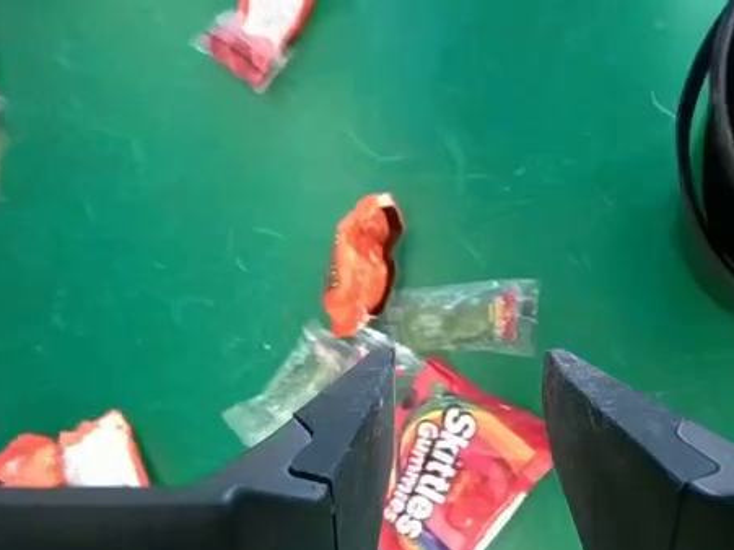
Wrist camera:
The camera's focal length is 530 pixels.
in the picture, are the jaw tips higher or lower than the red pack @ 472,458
higher
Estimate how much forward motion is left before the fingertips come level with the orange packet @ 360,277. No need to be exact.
16 cm
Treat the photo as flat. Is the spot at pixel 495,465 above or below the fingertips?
below
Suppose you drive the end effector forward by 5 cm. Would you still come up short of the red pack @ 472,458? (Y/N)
Y
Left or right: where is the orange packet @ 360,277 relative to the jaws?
left
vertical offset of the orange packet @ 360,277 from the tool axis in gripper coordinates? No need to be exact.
3 cm down
